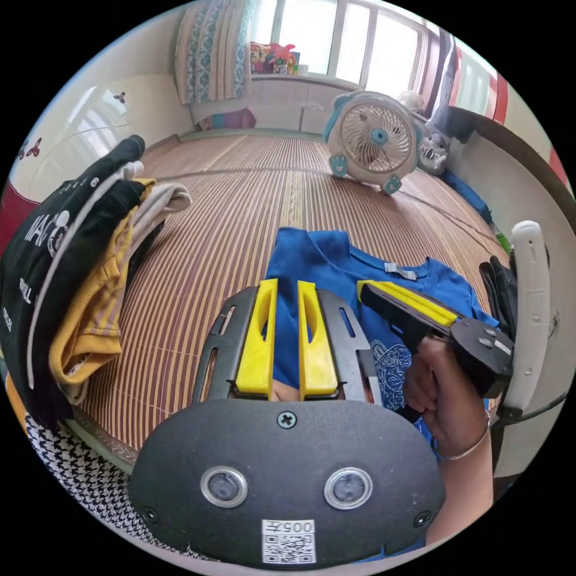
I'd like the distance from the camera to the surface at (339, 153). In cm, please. Close to 42.7 cm.
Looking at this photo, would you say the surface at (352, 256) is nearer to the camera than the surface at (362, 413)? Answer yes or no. No
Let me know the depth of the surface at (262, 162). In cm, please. It's 54.2 cm away.
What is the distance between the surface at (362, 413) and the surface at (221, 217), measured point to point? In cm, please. Roughly 37.9 cm in a straight line.
